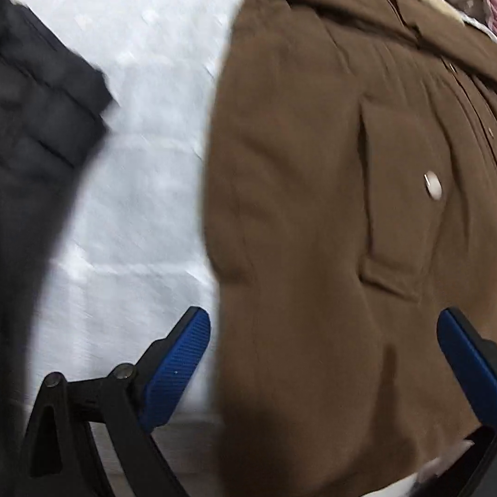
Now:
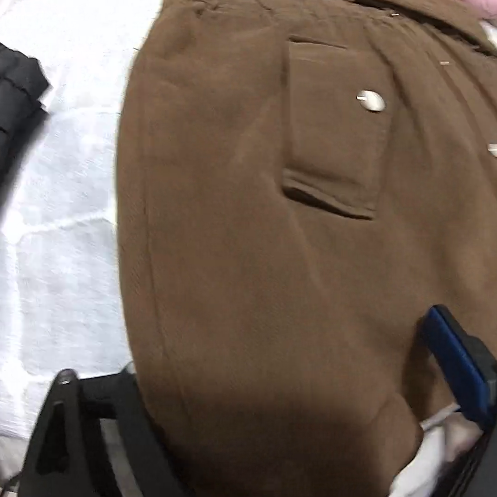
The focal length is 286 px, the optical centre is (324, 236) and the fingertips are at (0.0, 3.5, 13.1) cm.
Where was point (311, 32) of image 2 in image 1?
[382, 90]
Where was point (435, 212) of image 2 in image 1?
[464, 293]
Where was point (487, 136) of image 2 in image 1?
out of view
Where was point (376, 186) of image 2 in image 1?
[425, 269]
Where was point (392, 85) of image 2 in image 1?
[449, 162]
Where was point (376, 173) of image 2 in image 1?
[427, 257]
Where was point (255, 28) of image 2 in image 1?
[333, 77]
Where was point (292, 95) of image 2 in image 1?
[371, 176]
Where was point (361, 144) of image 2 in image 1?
[420, 230]
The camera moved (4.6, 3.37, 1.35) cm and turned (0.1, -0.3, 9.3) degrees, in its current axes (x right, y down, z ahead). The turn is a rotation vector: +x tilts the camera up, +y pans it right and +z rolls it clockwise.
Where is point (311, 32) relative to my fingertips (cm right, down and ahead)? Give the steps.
Same point in image 1: (382, 90)
Lens distortion: too large to triangulate
Depth ≈ 18.1 cm
Right of the camera ≈ -1.0 cm
Down from the camera ≈ -15.8 cm
Offset = (right, down, depth) - fingertips = (-1.0, -15.8, 18.1) - (0.0, 3.5, 13.1) = (-1.0, -19.3, 5.0) cm
Between the fingers? no
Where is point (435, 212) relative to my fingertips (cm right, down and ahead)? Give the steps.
Same point in image 1: (464, 293)
Lens distortion: too large to triangulate
Depth ≈ 14.4 cm
Right of the camera ≈ 5.9 cm
Down from the camera ≈ -1.3 cm
Offset = (right, down, depth) - fingertips = (5.9, -1.3, 14.4) - (0.0, 3.5, 13.1) = (5.9, -4.8, 1.3) cm
Between the fingers? no
